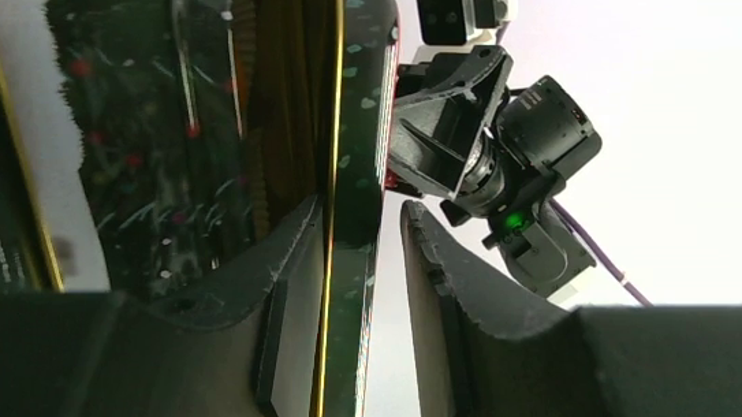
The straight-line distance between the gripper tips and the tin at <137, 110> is 6.4 cm.
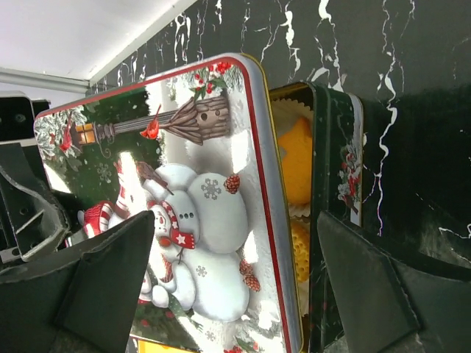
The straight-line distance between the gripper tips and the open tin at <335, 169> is 6.4 cm.
